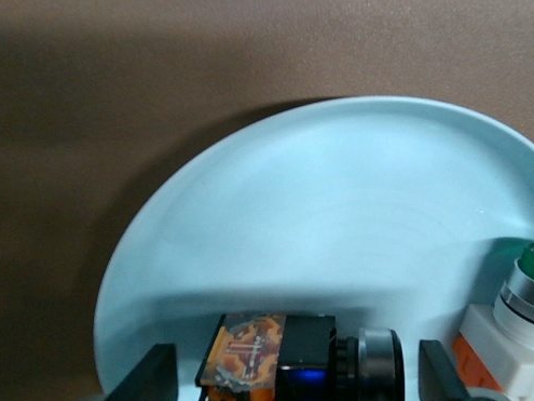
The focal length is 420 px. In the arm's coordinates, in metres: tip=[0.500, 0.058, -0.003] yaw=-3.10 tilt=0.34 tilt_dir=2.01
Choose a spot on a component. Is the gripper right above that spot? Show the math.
Component: pixel (275, 372)
Spot straight below the gripper: (300, 352)
Gap right in the image: about -0.009 m
Gap up in the image: about 0.018 m, ignoring height (the point only appears below the landing spot because of the viewpoint)
Image right, in the arm's axes = (cos(yaw), sin(yaw)) = (cos(-3.10), sin(-3.10)) = (-0.999, -0.042)
Image up, in the arm's axes = (-sin(yaw), cos(yaw)) = (0.042, -0.999)
Move = gap right * image right + gap up * image up = -0.009 * (-0.999, -0.042) + 0.018 * (0.042, -0.999) = (0.010, -0.018) m
Goal = tip + move = (0.500, 0.058) + (0.010, -0.018) = (0.510, 0.040) m
Distance to move = sqrt(0.010^2 + (-0.018)^2) = 0.021 m
Lined up (within 0.02 m)? 0.021 >= 0.02, so no
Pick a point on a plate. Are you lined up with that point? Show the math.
Plate: pixel (369, 211)
Spot straight below the gripper: (300, 352)
Gap right in the image: about 0.027 m
Gap up in the image: about 0.056 m
Image right, in the arm's axes = (cos(yaw), sin(yaw)) = (cos(-3.10), sin(-3.10)) = (-0.999, -0.042)
Image up, in the arm's axes = (-sin(yaw), cos(yaw)) = (0.042, -0.999)
Move = gap right * image right + gap up * image up = 0.027 * (-0.999, -0.042) + 0.056 * (0.042, -0.999) = (-0.025, -0.057) m
Goal = tip + move = (0.500, 0.058) + (-0.025, -0.057) = (0.475, 0.001) m
Distance to move = sqrt((-0.025)^2 + (-0.057)^2) = 0.062 m
Lined up (within 0.02 m)? 0.062 >= 0.02, so no
